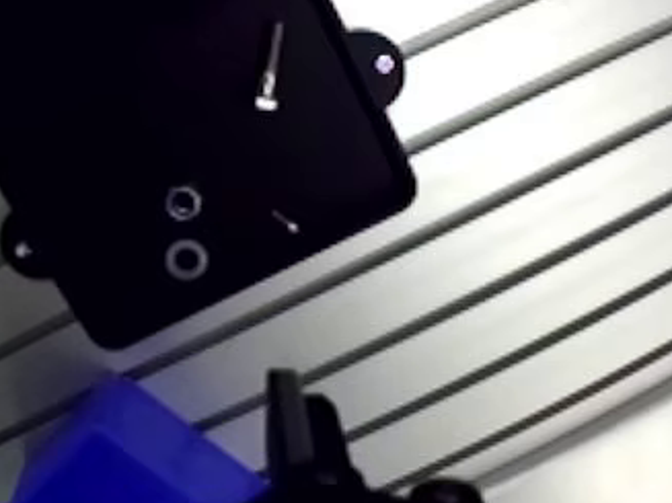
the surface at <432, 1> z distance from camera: 0.41 meters
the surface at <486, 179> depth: 0.45 meters
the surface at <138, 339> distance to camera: 0.43 meters
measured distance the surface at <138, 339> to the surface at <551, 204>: 0.25 meters
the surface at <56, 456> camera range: 0.40 meters
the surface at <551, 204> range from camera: 0.46 meters
